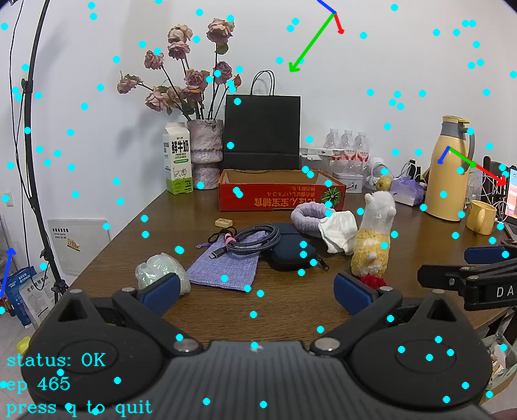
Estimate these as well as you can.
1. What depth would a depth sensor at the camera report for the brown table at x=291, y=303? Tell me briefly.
The depth is 27.9 centimetres.
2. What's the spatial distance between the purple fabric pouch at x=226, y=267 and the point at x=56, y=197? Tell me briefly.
Approximately 109.5 centimetres.
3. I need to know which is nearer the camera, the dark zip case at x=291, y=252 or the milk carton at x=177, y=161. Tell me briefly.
Looks like the dark zip case.
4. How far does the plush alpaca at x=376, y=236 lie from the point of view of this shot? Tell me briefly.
Its depth is about 32.6 centimetres.
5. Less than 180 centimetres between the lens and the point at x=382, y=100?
yep
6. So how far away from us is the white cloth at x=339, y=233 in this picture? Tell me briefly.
Approximately 38.9 centimetres.
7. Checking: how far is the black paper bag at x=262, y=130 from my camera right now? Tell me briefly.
It's 75.7 centimetres away.
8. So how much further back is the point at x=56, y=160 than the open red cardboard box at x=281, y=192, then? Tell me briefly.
by 23.6 centimetres
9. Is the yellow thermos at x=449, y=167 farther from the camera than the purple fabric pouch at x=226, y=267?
yep
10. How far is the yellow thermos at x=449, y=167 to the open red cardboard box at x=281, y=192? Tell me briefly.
It comes to 49.7 centimetres.
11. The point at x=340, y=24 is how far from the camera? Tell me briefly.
Looks like 71.4 centimetres.
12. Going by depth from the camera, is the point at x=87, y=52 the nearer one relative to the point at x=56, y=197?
yep
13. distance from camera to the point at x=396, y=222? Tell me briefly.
I'd estimate 54.4 centimetres.
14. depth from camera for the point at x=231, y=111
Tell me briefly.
Estimated at 73.5 centimetres.
